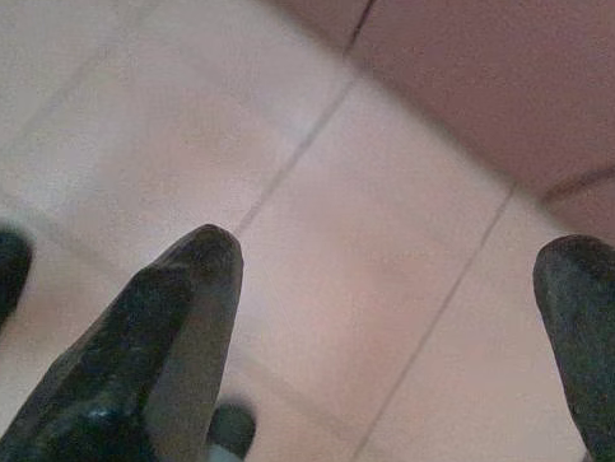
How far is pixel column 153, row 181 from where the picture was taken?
692 mm.
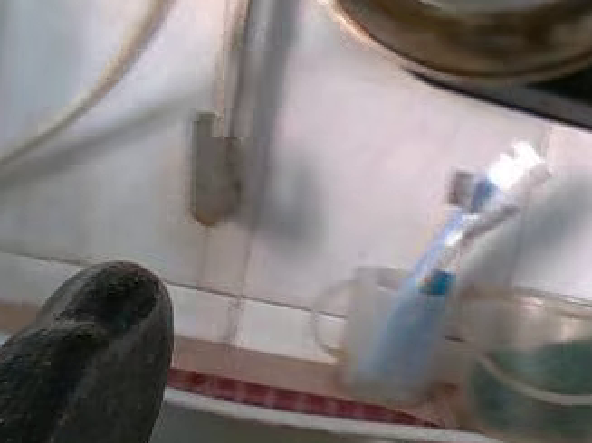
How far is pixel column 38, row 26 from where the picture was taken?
503 mm.
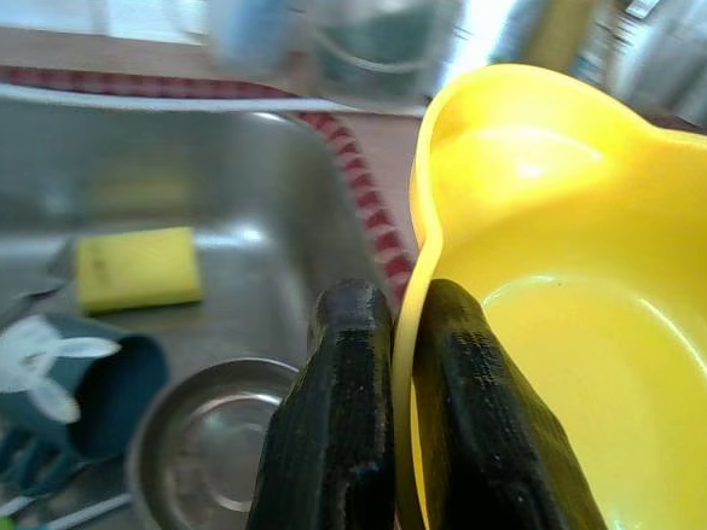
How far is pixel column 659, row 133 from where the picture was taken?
120 mm.
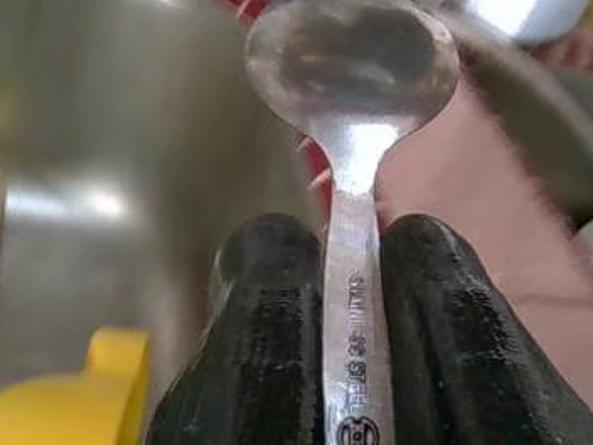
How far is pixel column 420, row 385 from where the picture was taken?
69 mm.
